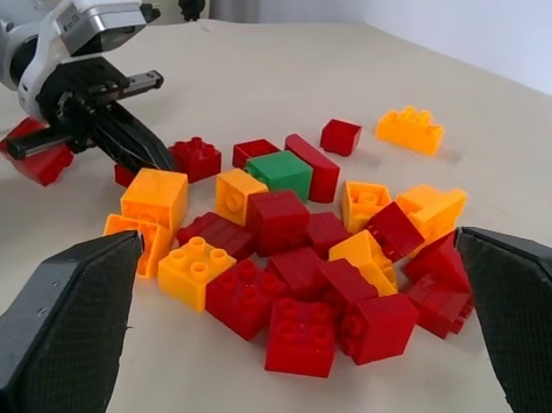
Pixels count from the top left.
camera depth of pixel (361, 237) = 27 cm
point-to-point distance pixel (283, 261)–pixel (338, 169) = 11 cm
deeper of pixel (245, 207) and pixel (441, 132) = Pixel (441, 132)
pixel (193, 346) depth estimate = 22 cm
